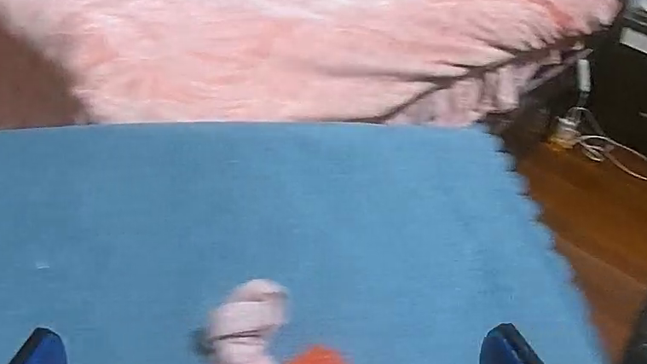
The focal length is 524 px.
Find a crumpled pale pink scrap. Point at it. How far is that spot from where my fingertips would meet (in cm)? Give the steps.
Where the fingertips would meet: at (271, 318), depth ≈ 13.1 cm
Crumpled pale pink scrap: at (243, 338), depth ≈ 27.0 cm
Ahead = object depth - fingertip depth = 27.0 - 13.1 = 13.9 cm
Right of the fingertips ≈ -1.6 cm
Down from the fingertips ≈ 4.9 cm
Straight-line distance = sqrt(ahead^2 + right^2 + down^2) = sqrt(13.9^2 + (-1.6)^2 + 4.9^2) = 14.8 cm
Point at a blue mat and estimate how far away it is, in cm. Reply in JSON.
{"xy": [69, 248], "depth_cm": 35.4}
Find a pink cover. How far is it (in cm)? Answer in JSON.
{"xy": [274, 9], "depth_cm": 79.8}
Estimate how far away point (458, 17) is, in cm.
98.0
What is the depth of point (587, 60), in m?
1.619
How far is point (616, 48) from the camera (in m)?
1.528
